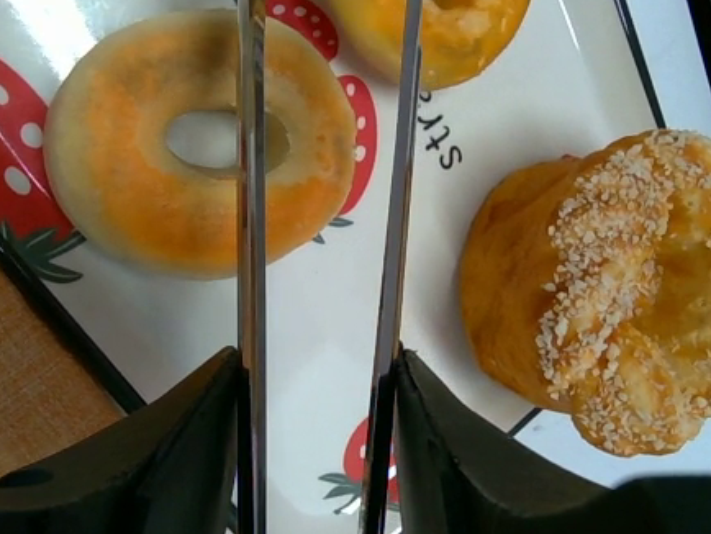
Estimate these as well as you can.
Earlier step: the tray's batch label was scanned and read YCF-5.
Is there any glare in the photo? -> Yes, there is a bright glare on the shiny white surface at the top left.
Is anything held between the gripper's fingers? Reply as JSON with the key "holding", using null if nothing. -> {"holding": null}
Guess how far the spot at [534, 20] is from the lens. (Unit: meters) No need to be exact. Format: JSON -> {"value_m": 0.28}
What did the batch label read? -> The batch label read YCF-5.
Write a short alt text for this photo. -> A gripper with two thin metal fingers hovers over baked goods on a white tray printed with strawberries.
